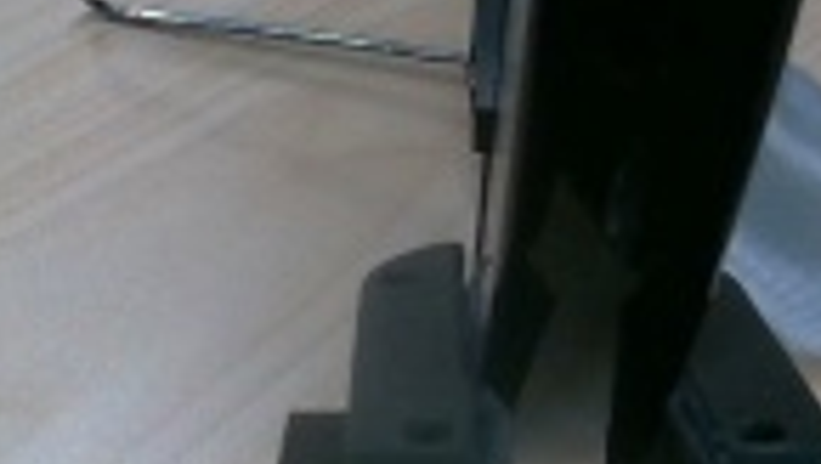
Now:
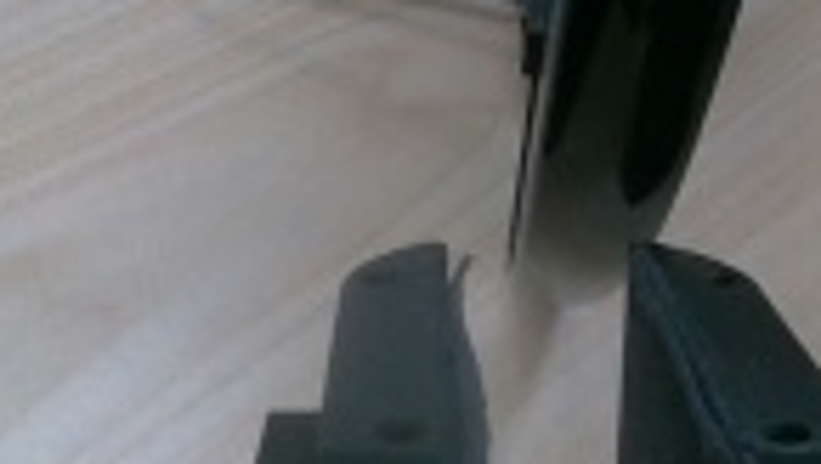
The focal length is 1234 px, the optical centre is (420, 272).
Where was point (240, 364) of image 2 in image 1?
[174, 454]
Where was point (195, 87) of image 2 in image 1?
[112, 149]
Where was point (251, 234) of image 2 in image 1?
[180, 308]
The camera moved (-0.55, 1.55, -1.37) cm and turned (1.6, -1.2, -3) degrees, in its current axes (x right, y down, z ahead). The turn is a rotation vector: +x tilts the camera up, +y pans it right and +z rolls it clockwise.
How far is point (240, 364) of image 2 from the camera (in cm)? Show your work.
Match in image 1: (174, 454)
Lens distortion: small
Without the rotation = (174, 454) rotated by (-1.6, 1.2, 3) degrees = (190, 476)
Disparity in y = 476 − 364 = 112 px
Pixels from centre = 476 − 272 = 204 px
Depth = (focal length × move down − pixels from centre × move ahead) / disparity = (1234 × 1.55 − 204 × (-1.37)) / 112 = (1912.7 − (-279.48)) / 112 = 2192.18 / 112 = 19.6 cm
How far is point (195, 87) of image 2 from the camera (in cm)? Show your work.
Match in image 1: (112, 149)
Lens distortion: small
Without the rotation = (112, 149) rotated by (-1.6, 1.2, 3) degrees = (146, 169)
Disparity in y = 169 − 87 = 82 px
Pixels from centre = 169 − 272 = -103 px
Depth = (focal length × move down − pixels from centre × move ahead) / disparity = (1234 × 1.55 − (-103) × (-1.37)) / 82 = (1912.7 − 141.11) / 82 = 1771.59 / 82 = 21.6 cm
